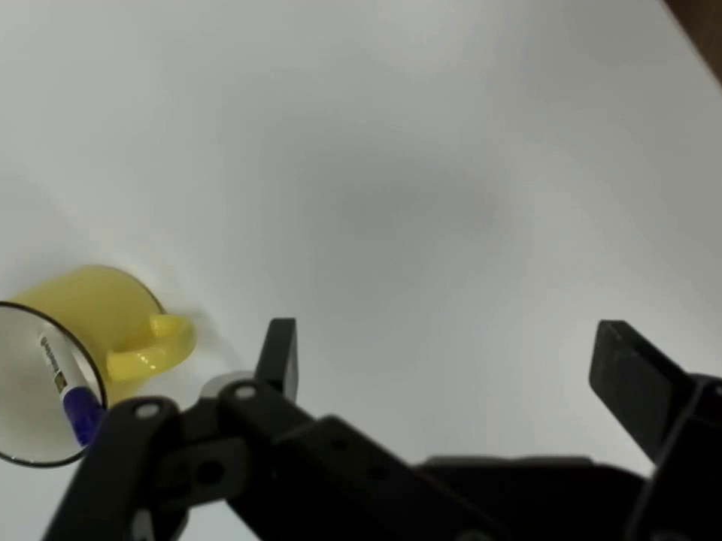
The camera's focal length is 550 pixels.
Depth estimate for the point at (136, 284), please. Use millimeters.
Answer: About 344 millimeters from the camera.
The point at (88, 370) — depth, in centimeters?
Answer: Its depth is about 33.4 centimeters.
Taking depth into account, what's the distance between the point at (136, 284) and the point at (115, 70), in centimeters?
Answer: Just about 12.7 centimeters.
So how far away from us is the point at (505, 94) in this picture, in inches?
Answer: Depth: 11.6 inches.
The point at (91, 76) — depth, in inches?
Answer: It's about 12.4 inches away.
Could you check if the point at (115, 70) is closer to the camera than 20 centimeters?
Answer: No.
